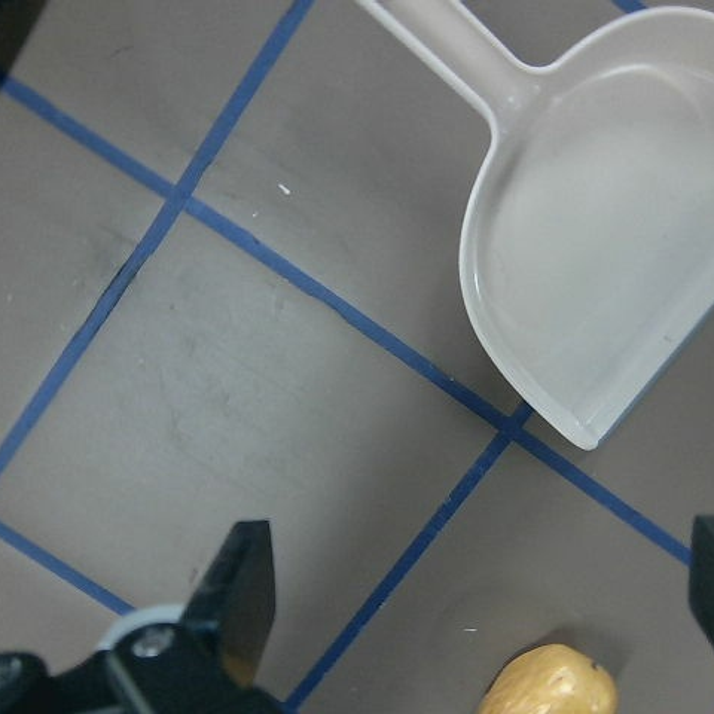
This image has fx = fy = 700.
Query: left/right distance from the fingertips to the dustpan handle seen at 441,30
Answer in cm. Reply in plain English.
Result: Compared with the fingertips, the dustpan handle seen at 441,30 sits off to the side by 1.1 cm to the left.
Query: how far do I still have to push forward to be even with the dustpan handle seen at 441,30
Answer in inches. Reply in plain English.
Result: The forward offset of the dustpan handle seen at 441,30 from the gripper's fingertips along the gripper's axis is 8.5 in.
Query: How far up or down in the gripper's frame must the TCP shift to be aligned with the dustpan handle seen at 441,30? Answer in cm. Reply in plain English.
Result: For the arm to point straight at the dustpan handle seen at 441,30, its up/down shift in the gripper's own frame is 15.6 cm up.
